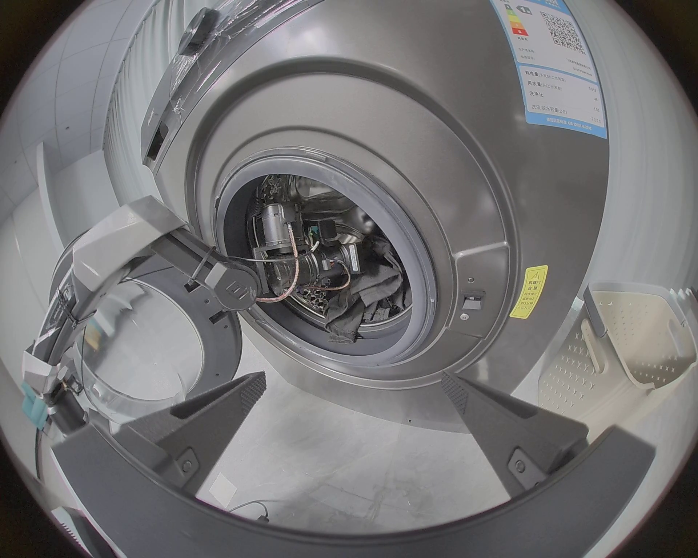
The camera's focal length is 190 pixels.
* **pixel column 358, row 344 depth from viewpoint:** 0.32 m
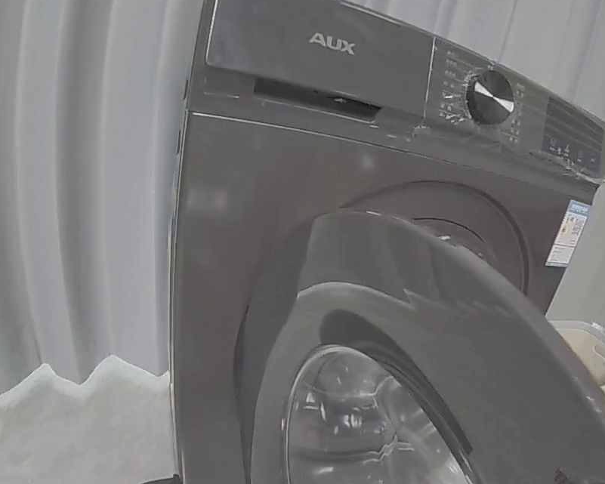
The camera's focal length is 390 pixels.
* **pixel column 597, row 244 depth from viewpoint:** 1.46 m
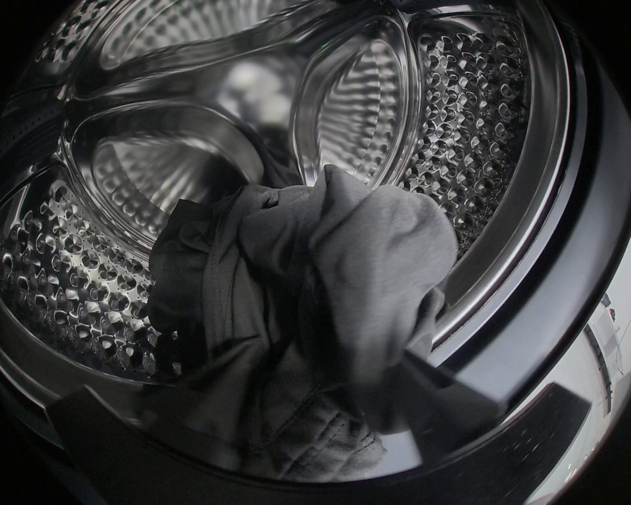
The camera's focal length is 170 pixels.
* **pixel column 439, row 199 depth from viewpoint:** 0.19 m
